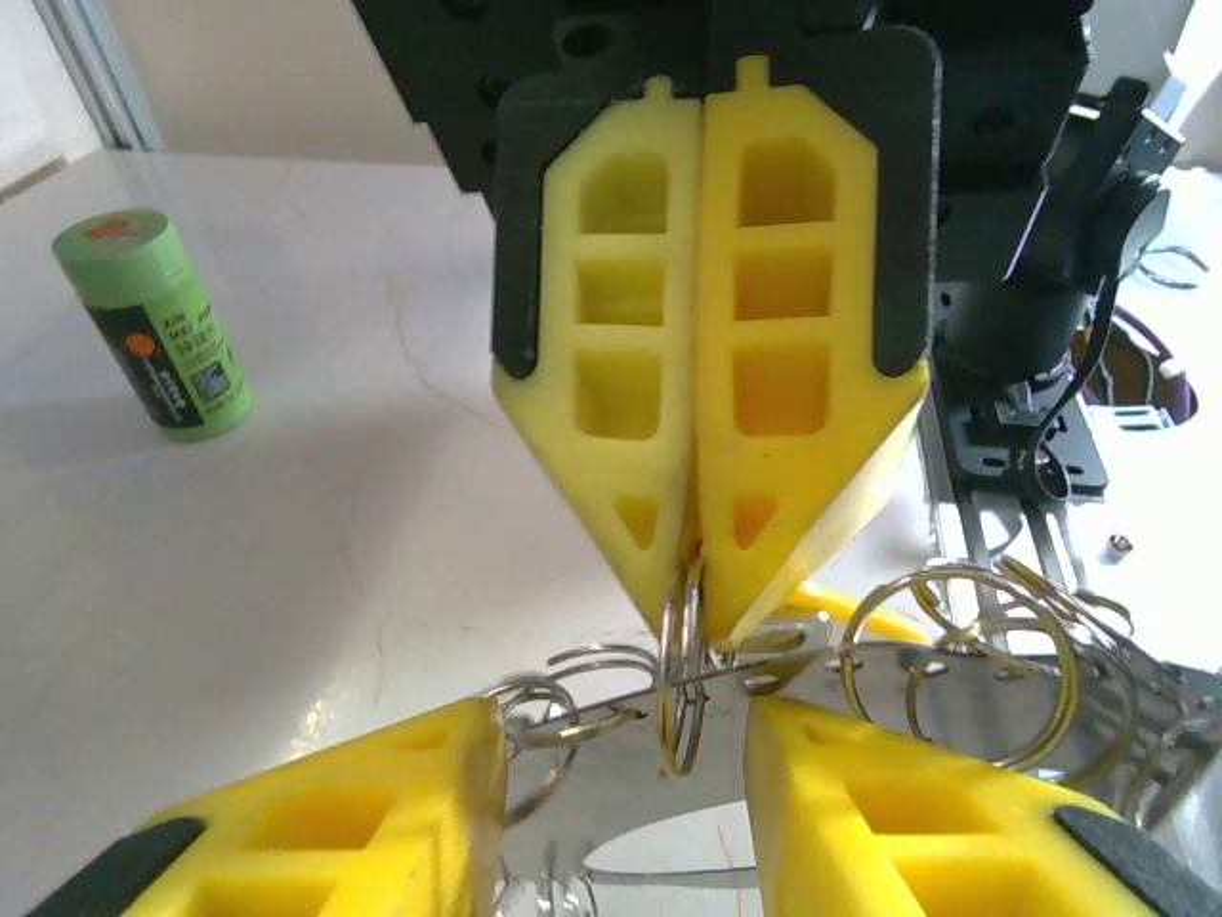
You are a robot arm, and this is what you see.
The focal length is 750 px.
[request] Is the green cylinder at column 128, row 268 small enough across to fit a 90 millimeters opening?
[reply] yes
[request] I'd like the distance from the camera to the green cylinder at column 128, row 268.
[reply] Roughly 12.8 inches.
